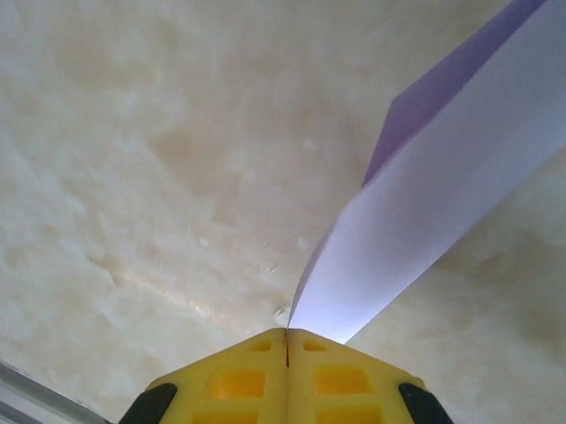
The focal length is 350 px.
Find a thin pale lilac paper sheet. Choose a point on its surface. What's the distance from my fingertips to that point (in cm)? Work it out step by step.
Where the fingertips would meet: at (285, 347), depth: about 9.3 cm
Thin pale lilac paper sheet: at (466, 132), depth: about 17.7 cm
Forward = object depth - fingertip depth = 17.7 - 9.3 = 8.4 cm
Right of the fingertips: about 9.4 cm
Down from the fingertips: about -7.8 cm
Straight-line distance = sqrt(forward^2 + right^2 + down^2) = sqrt(8.4^2 + 9.4^2 + (-7.8)^2) = 14.8 cm
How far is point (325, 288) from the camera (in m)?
0.177
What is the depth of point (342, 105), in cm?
18.7
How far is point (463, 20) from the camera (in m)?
0.179
